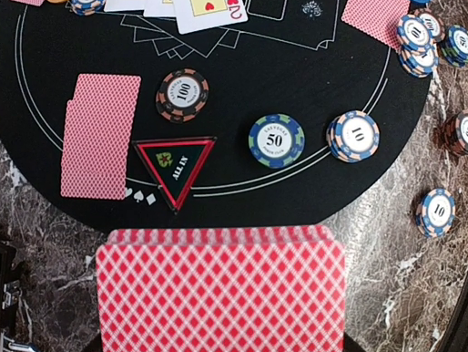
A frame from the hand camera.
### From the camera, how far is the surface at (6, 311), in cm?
Roughly 22.0 cm.

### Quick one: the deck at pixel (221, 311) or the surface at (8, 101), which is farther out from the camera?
The surface at (8, 101) is more distant.

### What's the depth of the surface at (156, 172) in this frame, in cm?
Approximately 24.5 cm.

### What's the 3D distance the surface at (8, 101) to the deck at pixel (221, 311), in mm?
approx 309 mm

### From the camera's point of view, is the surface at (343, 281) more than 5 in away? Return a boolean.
false

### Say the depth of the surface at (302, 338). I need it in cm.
Depth: 6.9 cm.

